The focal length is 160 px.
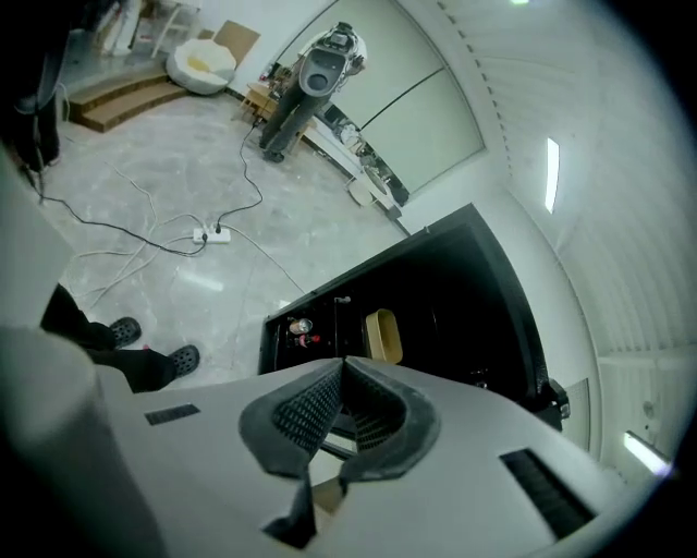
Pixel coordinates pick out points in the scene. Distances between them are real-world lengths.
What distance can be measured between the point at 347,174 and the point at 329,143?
0.700 m

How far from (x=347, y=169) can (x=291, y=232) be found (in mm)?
2175

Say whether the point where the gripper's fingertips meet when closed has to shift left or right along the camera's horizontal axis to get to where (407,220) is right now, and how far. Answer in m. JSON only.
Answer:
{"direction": "right", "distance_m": 1.495}

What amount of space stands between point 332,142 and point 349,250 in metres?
1.943

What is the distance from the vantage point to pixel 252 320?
871mm

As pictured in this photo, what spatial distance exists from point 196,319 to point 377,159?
3.583 m

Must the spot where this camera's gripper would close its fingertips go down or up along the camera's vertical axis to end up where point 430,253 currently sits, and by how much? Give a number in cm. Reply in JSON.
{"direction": "up", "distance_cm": 10.9}

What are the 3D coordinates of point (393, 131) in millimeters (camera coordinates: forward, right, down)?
(2311, 835, -2604)

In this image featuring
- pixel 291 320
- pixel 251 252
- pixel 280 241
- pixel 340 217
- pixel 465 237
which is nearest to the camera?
pixel 465 237

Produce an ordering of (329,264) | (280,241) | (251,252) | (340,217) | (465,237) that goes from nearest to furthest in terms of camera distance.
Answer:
(465,237)
(251,252)
(280,241)
(329,264)
(340,217)

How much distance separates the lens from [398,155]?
268.6cm

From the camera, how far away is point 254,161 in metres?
1.332

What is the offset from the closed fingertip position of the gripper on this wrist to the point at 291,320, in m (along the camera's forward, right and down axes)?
(0.658, -0.263, 0.160)

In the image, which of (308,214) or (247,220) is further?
(308,214)

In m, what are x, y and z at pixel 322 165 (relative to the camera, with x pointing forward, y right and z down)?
(2.376, -0.391, -1.833)

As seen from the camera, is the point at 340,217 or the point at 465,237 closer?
the point at 465,237

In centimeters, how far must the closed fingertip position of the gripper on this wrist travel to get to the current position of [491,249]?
31.9

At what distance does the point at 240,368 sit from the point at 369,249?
204.8cm

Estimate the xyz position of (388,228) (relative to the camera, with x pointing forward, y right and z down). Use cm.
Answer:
(338.3, 88.4, -104.6)

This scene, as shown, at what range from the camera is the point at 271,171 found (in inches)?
58.02

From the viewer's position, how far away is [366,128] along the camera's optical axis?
7.527 feet

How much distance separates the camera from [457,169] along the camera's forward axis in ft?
8.630

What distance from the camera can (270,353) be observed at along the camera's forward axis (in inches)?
31.48

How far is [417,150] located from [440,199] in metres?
1.216

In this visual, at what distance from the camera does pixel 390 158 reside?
2.756m

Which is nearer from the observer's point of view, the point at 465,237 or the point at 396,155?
the point at 465,237

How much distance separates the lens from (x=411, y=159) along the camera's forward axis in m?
2.730
